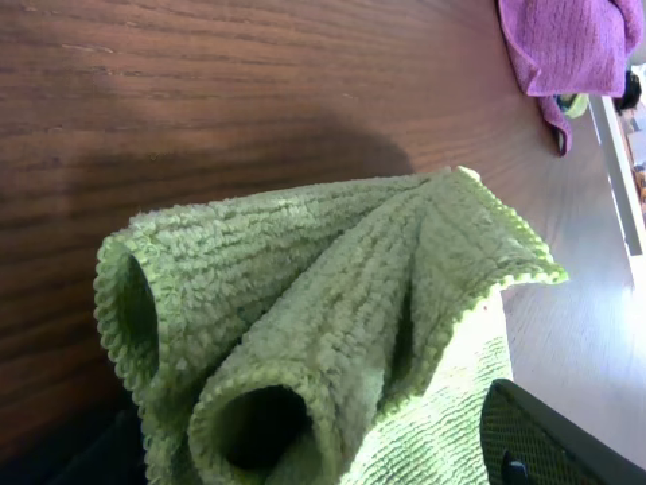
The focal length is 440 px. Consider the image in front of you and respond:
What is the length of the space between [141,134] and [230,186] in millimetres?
27

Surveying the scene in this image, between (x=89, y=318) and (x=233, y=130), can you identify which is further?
(x=233, y=130)

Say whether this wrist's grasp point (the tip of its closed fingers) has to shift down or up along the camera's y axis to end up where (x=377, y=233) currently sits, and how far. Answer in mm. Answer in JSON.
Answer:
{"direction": "up", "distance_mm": 36}

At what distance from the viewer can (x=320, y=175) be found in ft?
0.512

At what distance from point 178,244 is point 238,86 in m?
0.075

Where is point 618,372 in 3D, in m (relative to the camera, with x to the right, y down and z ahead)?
(0.349, 0.153, 0.511)

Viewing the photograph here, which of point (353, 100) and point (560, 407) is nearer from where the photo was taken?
point (353, 100)

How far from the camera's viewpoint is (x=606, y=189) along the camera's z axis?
71.7cm

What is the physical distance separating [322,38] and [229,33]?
0.050 metres

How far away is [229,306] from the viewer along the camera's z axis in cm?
8.1

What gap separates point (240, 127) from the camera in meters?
0.131

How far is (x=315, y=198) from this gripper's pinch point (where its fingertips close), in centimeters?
4.6

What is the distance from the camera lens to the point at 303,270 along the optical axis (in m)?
0.096

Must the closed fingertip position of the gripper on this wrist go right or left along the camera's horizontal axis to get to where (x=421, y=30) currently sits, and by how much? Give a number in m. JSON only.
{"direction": "right", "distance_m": 0.058}

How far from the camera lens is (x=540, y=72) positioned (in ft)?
1.275

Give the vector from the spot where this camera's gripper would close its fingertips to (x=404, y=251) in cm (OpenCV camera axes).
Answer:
(2.0, -3.2, 1.0)

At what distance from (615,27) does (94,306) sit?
507mm

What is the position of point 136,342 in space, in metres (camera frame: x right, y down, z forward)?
(-0.034, 0.018, 0.080)

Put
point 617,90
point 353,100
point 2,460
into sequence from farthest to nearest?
point 617,90, point 353,100, point 2,460

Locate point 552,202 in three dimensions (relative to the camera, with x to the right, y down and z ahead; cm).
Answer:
(21.7, -3.8, 41.2)

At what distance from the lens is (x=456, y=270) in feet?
0.300

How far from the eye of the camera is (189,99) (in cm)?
11.9

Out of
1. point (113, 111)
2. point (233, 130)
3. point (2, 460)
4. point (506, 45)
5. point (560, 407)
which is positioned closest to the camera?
point (2, 460)

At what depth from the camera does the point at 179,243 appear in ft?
0.248

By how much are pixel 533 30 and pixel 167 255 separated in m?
0.418

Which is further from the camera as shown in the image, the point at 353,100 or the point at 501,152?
the point at 501,152

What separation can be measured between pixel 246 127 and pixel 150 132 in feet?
0.107
